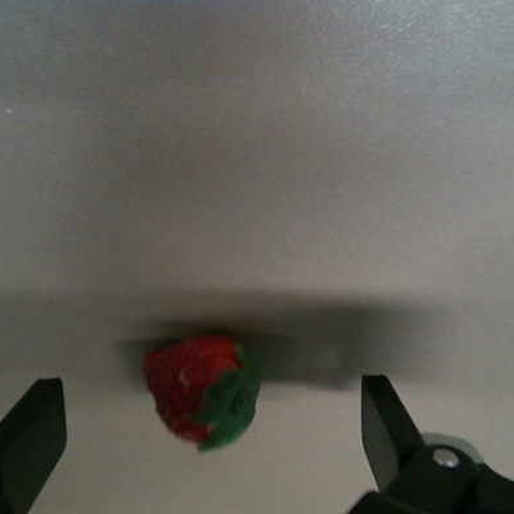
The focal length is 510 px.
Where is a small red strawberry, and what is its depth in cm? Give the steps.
Position in the image: (201, 380)
Edge pixels: (190, 339), (224, 445)
Span in the image = √((224 - 190)² + (445 - 339)²) = 111 px
Physical span ≈ 3.2 cm
Distance = focal length · physical span / span in the image = 510 · 3.2 / 111 = 14.7 cm
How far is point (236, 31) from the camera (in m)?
0.122
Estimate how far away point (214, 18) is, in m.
0.121
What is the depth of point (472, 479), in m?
0.098
